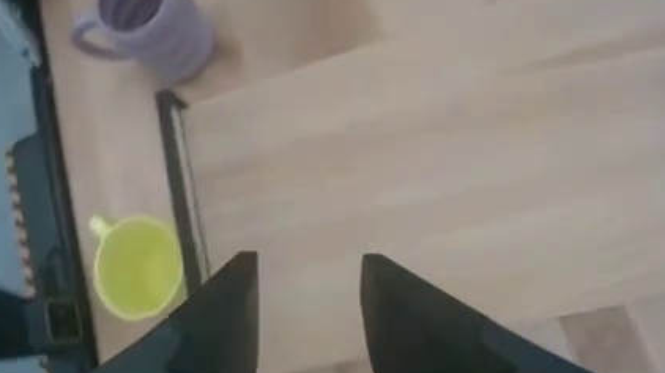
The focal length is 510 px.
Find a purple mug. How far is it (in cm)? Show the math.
Position in the image: (155, 22)
Endpoints: (98, 1), (215, 43)
Span in the image = sqrt((215 - 98)^2 + (43 - 1)^2) = 124 px
Physical span ≈ 12.2 cm
Distance from the camera = focal length * physical span / span in the image = 510 * 12.2 / 124 = 50.2 cm
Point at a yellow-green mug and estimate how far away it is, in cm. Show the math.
Position in the image: (137, 258)
Endpoints: (134, 217), (140, 319)
Span in the image = sqrt((140 - 134)^2 + (319 - 217)^2) = 102 px
Physical span ≈ 8.8 cm
Distance from the camera = focal length * physical span / span in the image = 510 * 8.8 / 102 = 44.0 cm
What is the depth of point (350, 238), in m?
0.333
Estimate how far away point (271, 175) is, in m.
0.358
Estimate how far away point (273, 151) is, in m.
0.361
